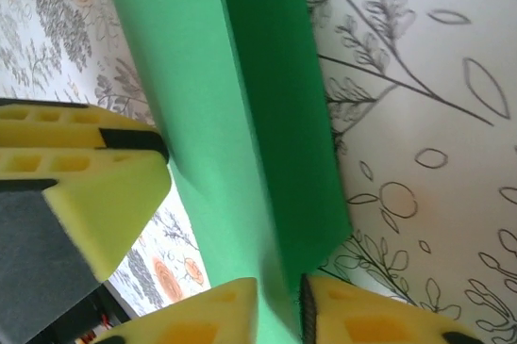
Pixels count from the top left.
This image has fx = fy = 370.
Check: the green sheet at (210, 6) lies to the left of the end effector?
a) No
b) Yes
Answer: b
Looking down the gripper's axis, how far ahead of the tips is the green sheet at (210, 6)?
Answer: 0.012 metres.
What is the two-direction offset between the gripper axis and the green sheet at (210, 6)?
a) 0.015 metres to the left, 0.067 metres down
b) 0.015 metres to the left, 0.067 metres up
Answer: b
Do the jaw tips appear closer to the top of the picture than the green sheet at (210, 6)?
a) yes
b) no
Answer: b
